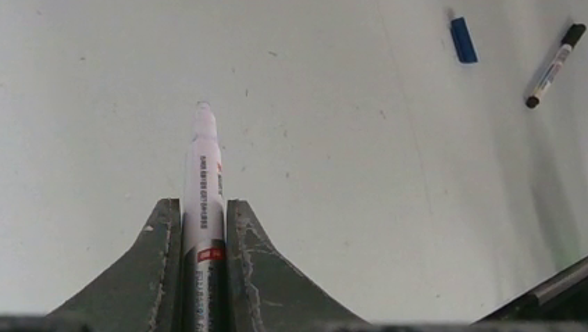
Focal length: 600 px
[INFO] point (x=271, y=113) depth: 16 inches
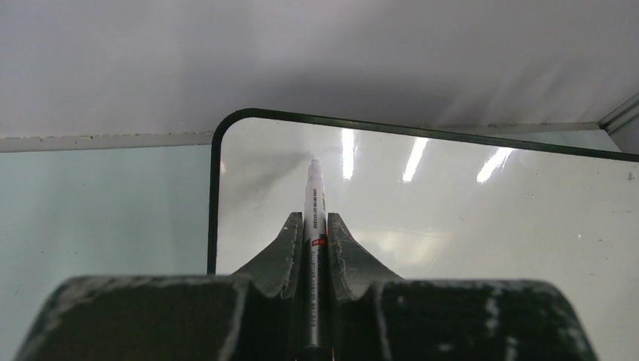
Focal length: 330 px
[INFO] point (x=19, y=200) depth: 15 inches
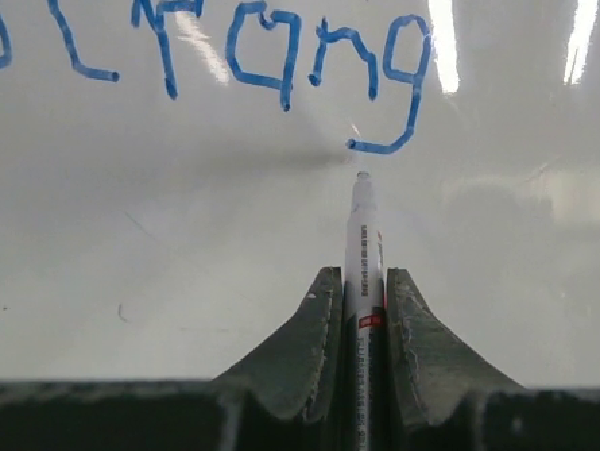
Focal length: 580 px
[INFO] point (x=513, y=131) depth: 8 inches
